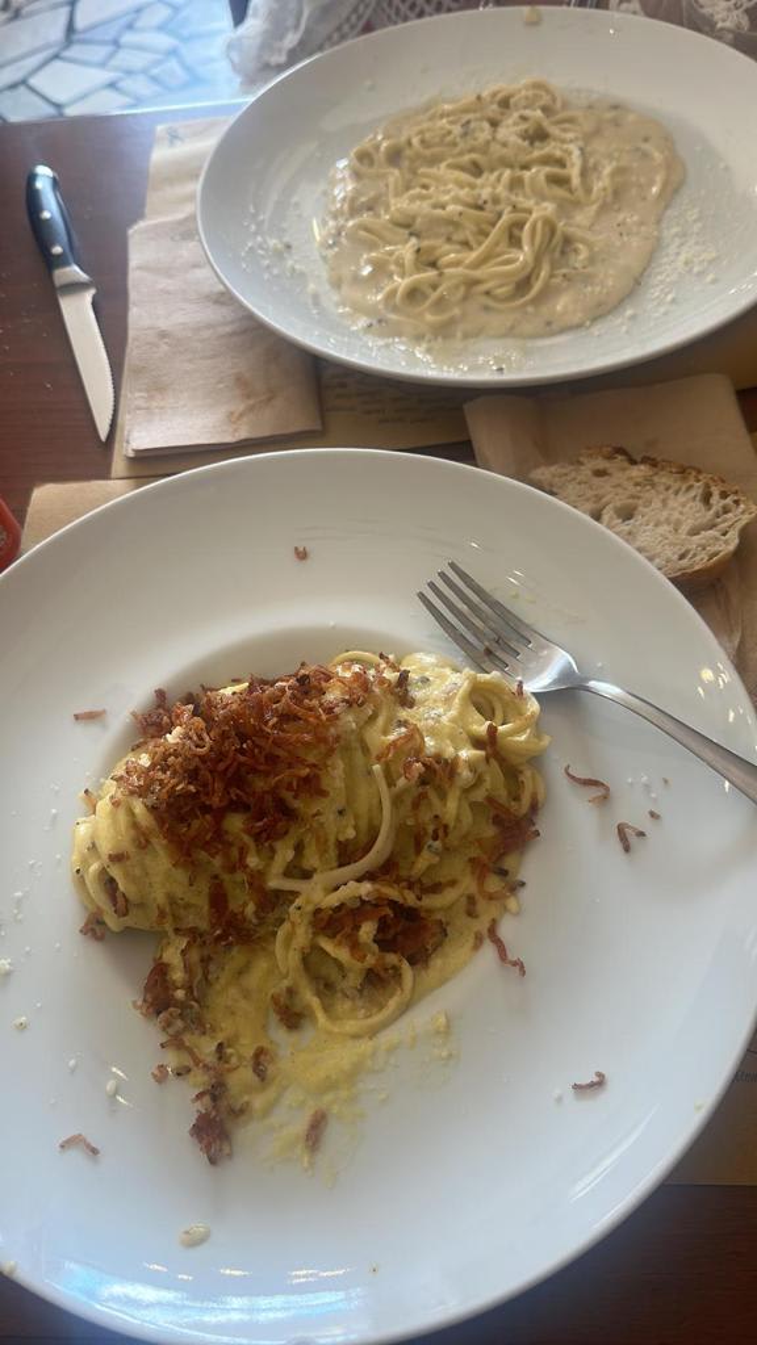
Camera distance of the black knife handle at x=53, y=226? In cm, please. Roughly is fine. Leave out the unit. 71
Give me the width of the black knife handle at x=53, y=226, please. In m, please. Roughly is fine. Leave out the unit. 0.02
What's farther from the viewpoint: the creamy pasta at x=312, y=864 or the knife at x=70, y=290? knife
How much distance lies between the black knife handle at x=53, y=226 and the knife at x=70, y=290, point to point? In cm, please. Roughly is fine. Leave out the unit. 4
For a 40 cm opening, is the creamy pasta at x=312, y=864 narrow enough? Yes.
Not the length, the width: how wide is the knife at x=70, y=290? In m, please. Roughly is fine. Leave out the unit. 0.02
